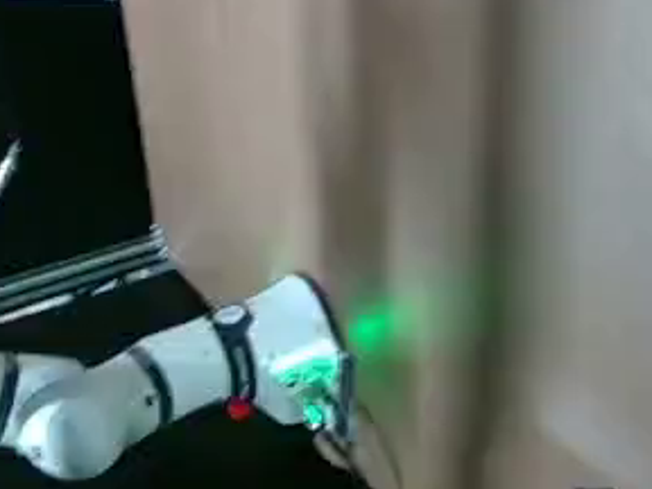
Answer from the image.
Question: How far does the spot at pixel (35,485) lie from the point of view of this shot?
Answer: About 1.238m

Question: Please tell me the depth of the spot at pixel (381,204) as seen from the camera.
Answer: About 0.960m

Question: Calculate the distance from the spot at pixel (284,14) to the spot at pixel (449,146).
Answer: About 0.326m

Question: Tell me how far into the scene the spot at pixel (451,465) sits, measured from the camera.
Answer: About 0.993m

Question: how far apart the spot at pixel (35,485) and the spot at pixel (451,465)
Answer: About 0.597m

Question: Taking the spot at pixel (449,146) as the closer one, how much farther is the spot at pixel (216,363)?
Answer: About 0.289m

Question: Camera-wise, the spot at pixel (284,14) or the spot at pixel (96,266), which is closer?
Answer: The spot at pixel (284,14)

